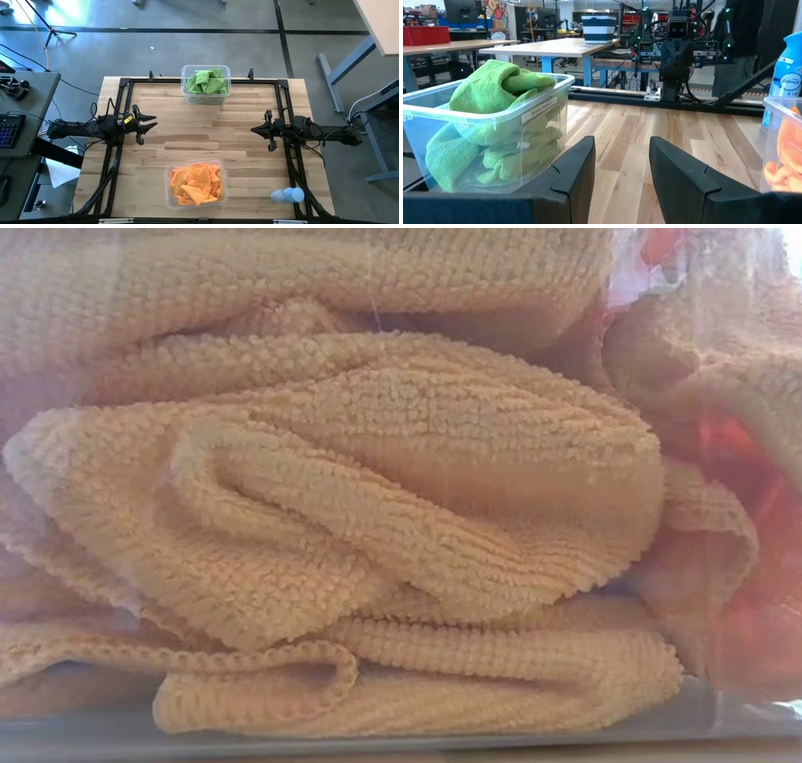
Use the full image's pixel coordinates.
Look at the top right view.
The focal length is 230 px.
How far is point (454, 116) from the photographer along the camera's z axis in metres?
0.261

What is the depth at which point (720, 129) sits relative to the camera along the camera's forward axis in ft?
1.934

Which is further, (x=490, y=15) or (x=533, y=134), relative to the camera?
(x=490, y=15)

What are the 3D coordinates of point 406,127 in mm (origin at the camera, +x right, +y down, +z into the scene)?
(-249, 20, 296)

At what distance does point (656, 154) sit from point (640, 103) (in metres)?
0.680

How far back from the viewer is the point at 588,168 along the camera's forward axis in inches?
3.18

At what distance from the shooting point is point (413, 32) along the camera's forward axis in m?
2.629

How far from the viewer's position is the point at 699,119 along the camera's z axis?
25.89 inches

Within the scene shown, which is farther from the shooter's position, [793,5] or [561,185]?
[793,5]

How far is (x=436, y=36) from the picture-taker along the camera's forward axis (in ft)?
9.455

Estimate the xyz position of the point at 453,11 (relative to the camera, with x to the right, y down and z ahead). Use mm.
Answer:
(-2303, -1547, 3554)

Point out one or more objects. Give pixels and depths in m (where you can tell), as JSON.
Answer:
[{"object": "blue spray bottle", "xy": [792, 62], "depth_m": 0.528}, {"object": "person", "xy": [743, 26]}, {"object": "green basket", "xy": [480, 132], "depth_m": 0.276}]

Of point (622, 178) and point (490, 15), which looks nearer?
point (622, 178)

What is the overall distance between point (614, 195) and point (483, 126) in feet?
0.694

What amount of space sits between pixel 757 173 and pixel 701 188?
44.2cm

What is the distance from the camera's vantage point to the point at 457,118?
0.852ft

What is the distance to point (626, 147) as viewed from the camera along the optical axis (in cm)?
50.4

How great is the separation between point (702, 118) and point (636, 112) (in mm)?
190
